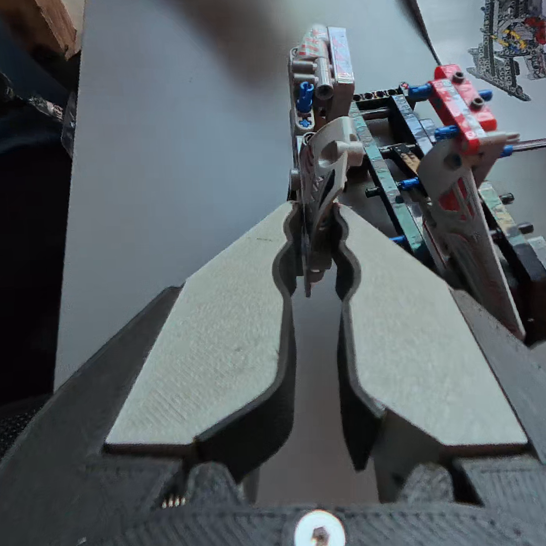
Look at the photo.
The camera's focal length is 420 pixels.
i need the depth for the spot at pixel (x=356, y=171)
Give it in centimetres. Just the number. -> 25.0
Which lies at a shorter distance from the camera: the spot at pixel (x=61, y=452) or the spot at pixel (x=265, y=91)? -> spot at pixel (x=61, y=452)
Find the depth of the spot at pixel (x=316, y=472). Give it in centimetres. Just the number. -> 19.1
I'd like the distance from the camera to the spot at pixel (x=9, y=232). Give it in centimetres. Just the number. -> 35.3
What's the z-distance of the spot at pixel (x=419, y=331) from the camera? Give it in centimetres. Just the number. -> 8.2
